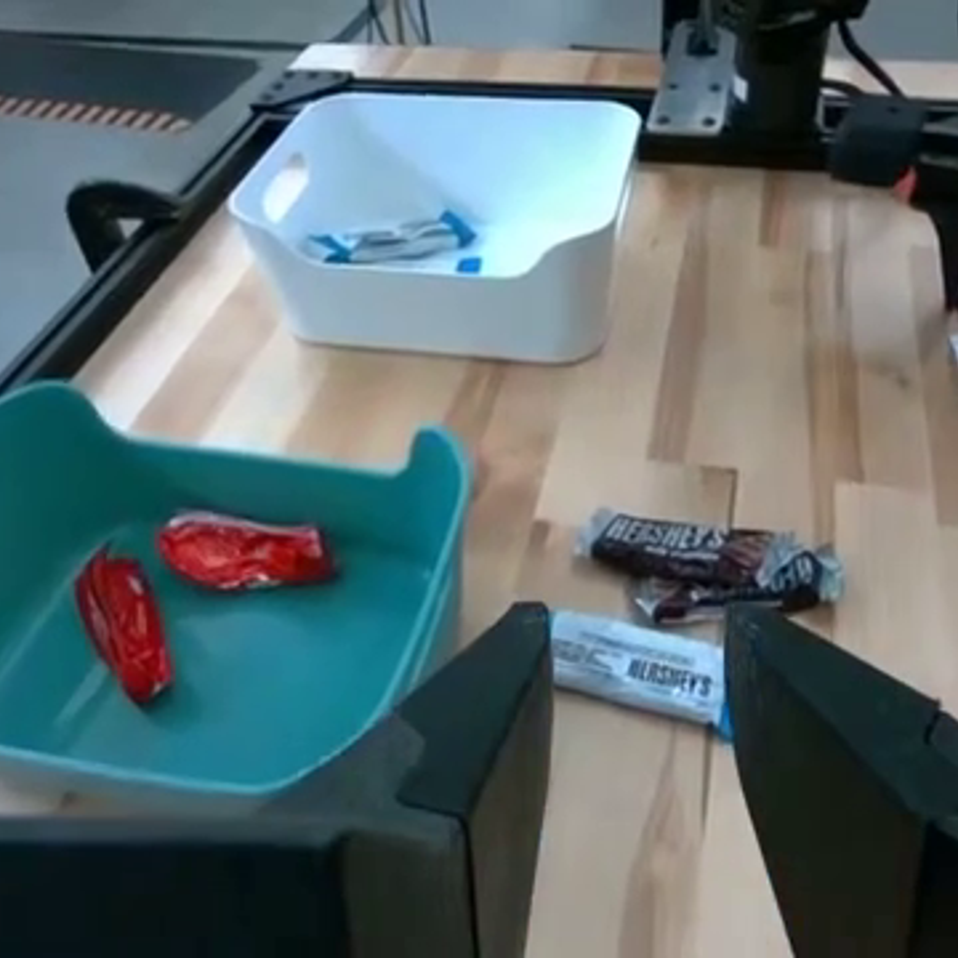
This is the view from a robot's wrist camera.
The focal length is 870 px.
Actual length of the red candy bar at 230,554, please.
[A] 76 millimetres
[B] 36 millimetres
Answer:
A
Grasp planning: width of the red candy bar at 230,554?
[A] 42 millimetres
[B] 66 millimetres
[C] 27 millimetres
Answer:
C
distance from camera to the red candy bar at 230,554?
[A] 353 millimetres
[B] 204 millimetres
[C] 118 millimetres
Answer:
A
